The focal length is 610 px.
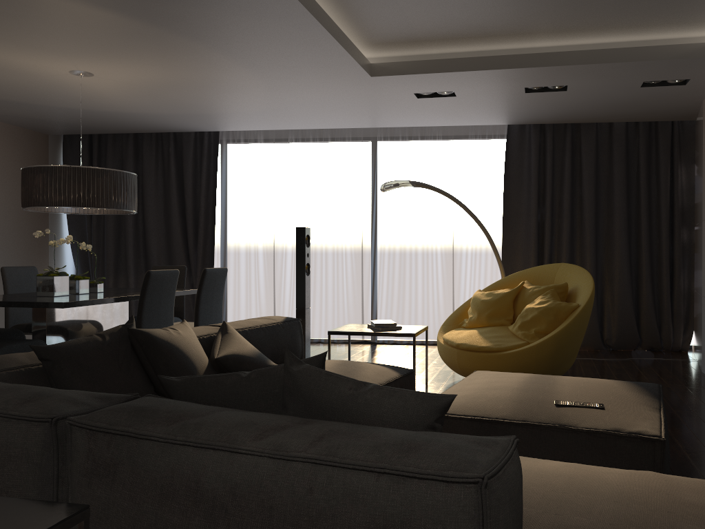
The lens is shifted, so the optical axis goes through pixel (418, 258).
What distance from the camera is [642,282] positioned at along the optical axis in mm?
6647

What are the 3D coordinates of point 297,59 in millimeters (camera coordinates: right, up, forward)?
(-887, 1455, 4434)

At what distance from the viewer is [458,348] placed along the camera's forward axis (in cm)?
488

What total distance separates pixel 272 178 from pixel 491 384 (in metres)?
5.14

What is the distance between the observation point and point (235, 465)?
1.27 meters

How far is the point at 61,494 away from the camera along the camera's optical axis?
1483mm

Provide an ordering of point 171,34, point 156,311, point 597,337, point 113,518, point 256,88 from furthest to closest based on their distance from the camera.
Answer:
point 597,337, point 256,88, point 156,311, point 171,34, point 113,518

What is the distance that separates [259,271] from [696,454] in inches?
215

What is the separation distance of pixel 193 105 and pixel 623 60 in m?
3.90

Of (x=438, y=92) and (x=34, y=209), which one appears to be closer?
(x=34, y=209)

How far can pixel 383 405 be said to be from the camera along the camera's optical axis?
1490 mm

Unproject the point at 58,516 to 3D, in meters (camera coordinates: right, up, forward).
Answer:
(-0.70, -0.50, 1.18)

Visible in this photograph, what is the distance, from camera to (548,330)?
4.62 m

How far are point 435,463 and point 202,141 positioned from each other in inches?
275

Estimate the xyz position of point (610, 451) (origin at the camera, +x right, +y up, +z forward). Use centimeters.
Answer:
(74, -75, 235)

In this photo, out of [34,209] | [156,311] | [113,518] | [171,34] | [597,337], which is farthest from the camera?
[597,337]

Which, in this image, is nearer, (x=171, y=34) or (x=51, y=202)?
(x=171, y=34)

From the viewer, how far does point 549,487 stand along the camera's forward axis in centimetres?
169

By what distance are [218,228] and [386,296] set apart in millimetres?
2234

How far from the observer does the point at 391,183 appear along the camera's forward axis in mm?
5593

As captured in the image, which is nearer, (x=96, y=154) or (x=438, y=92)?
(x=438, y=92)

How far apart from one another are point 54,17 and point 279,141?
377 centimetres

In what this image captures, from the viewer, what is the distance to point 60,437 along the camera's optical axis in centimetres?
148
